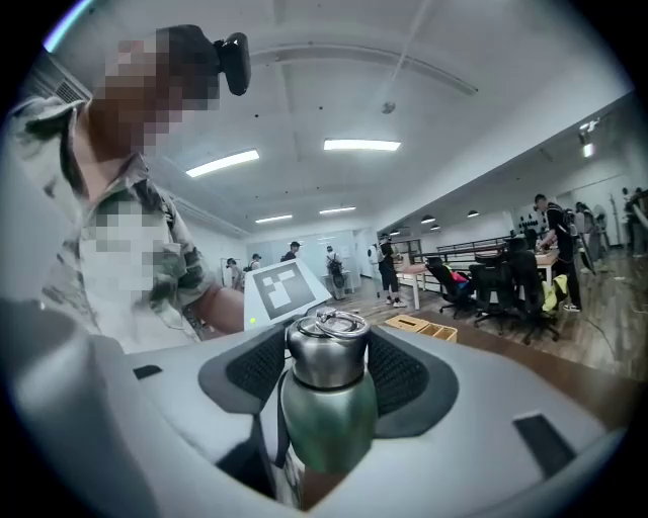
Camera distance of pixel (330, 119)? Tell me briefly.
About 7.4 feet from the camera.
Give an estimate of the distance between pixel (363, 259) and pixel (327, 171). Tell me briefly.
Approximately 12.2 feet.
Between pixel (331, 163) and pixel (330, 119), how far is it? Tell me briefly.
The distance is about 4.5 feet.
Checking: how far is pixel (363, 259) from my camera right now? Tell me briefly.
It's about 20.4 feet away.
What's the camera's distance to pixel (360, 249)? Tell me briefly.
Its depth is about 20.2 feet.
